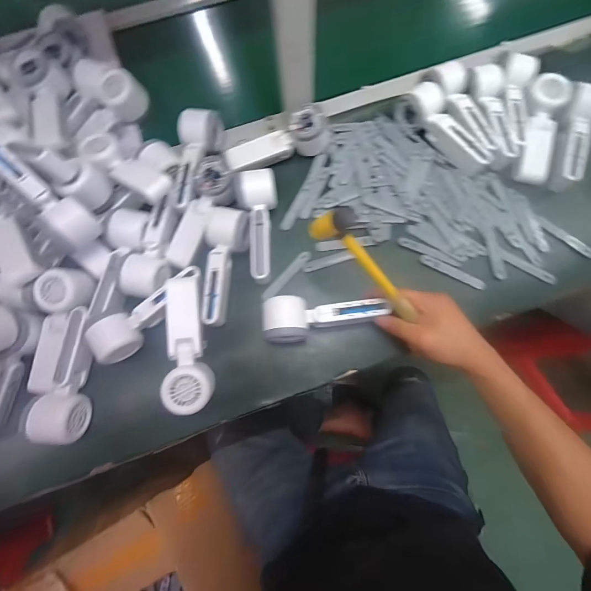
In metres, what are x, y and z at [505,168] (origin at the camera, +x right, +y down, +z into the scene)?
(0.329, -0.200, 0.507)

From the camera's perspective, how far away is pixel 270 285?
0.46 metres

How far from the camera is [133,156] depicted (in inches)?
18.50

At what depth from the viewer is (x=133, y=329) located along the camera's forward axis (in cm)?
41.8

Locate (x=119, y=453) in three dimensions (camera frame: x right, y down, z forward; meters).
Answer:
(-0.291, 0.261, 0.532)

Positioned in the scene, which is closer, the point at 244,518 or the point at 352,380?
the point at 244,518

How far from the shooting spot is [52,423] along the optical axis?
38.0cm

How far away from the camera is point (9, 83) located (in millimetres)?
464

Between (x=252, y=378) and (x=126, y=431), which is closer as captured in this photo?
(x=252, y=378)

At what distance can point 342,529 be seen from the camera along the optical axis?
0.50 meters

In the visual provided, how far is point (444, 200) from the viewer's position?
48.9cm

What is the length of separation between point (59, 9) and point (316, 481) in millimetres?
871

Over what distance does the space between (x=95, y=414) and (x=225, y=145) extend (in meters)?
0.47

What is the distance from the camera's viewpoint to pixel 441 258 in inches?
18.53

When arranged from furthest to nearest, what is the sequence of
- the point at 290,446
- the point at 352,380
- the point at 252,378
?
1. the point at 352,380
2. the point at 290,446
3. the point at 252,378

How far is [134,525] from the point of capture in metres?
0.57

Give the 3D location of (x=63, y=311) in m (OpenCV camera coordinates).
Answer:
(-0.300, 0.020, 0.419)

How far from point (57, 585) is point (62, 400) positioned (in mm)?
413

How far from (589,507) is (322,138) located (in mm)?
553

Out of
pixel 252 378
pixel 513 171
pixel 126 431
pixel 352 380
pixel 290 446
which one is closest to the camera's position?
pixel 252 378

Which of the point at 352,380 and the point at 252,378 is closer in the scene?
the point at 252,378

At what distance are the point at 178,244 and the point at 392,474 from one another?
1.702 feet

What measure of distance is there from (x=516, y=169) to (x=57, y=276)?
0.66 m
